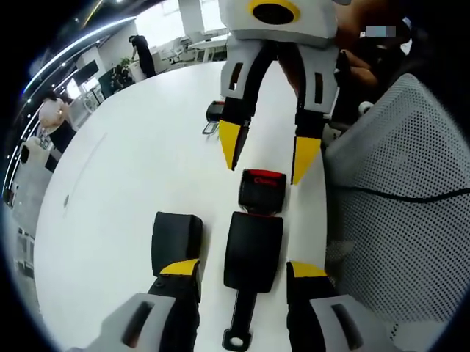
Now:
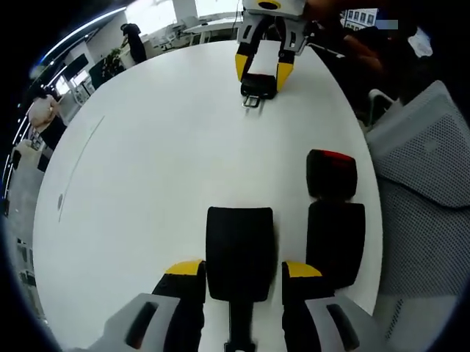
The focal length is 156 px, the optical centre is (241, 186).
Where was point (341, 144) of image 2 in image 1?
[289, 161]
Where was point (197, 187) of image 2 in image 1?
[160, 196]
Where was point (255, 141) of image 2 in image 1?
[207, 162]
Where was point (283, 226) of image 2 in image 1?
[214, 231]
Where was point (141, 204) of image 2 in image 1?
[124, 206]
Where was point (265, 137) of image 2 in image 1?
[216, 158]
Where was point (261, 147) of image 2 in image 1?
[210, 167]
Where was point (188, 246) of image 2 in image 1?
[148, 238]
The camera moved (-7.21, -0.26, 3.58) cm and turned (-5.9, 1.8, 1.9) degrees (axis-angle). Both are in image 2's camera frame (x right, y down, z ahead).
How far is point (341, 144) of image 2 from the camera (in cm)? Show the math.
Match in image 1: (289, 161)
Lens distortion: too large to triangulate
Depth by eye ≈ 16.7 cm
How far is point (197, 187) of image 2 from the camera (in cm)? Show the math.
Match in image 1: (160, 196)
Lens distortion: too large to triangulate
Depth by eye ≈ 15.3 cm
